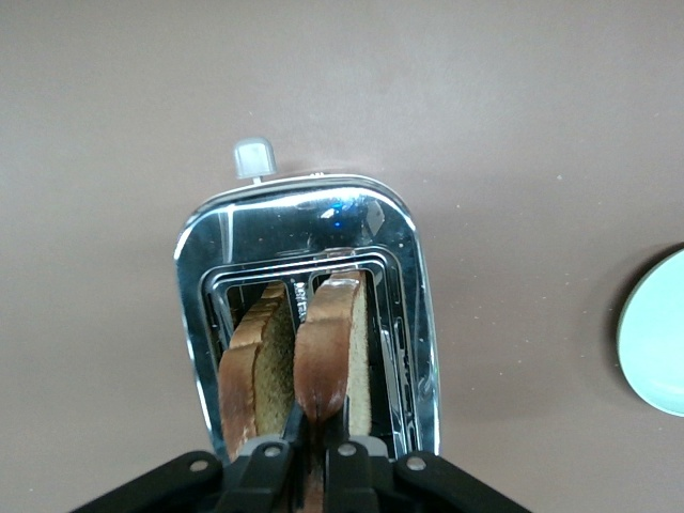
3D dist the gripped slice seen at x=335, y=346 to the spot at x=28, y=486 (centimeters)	56.8
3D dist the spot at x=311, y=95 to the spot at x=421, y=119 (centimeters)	10.9
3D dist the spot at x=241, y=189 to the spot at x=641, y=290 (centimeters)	40.9
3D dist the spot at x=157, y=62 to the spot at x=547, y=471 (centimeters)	61.3
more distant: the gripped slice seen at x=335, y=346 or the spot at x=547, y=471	spot at x=547, y=471
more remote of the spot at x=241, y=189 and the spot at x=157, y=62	spot at x=157, y=62
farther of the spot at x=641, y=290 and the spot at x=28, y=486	spot at x=28, y=486
